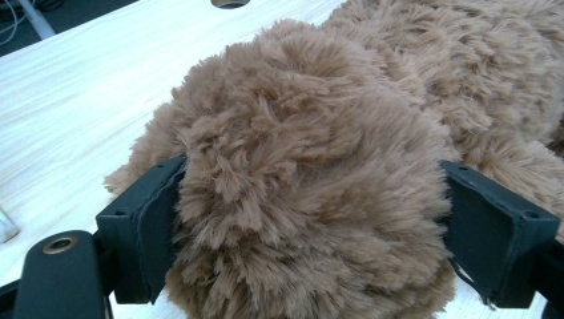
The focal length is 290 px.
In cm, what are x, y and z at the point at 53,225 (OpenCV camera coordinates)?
(-14.9, 4.3, 18.8)

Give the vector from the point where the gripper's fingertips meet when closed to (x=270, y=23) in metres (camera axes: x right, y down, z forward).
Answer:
(-0.022, -0.161, 0.209)

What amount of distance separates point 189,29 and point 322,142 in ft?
1.004

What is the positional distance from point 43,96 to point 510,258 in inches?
13.37

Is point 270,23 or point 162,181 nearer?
point 162,181

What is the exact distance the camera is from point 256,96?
74mm

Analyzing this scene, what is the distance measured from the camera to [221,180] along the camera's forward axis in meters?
0.069

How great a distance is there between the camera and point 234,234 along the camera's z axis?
6.8 centimetres

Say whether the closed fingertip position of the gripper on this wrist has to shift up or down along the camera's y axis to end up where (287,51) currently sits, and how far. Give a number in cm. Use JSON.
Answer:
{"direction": "up", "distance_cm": 3.7}

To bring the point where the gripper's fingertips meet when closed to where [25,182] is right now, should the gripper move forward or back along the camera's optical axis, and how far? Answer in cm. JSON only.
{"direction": "forward", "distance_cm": 9.3}

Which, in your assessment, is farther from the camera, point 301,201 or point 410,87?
point 410,87

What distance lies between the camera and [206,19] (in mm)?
329

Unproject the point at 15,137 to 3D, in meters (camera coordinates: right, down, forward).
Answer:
(-0.215, -0.018, 0.231)

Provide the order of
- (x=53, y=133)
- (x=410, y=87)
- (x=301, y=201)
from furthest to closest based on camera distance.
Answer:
(x=53, y=133)
(x=410, y=87)
(x=301, y=201)

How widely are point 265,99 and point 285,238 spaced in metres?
0.035

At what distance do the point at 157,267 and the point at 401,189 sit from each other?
63 mm

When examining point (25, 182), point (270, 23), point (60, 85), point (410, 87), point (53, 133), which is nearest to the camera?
point (410, 87)

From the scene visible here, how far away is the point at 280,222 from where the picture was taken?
2.63 inches

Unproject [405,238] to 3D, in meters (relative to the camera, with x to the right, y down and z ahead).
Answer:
(0.031, 0.020, 0.072)

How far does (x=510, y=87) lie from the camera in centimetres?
11.2

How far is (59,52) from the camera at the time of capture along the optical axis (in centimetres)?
29.7

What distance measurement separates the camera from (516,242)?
0.201 ft

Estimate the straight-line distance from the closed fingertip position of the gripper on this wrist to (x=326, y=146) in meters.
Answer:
0.046

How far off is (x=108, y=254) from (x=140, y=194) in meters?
0.014

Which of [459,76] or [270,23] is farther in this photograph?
[270,23]

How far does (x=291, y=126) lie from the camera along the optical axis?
70 millimetres

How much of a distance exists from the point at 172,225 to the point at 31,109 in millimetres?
264
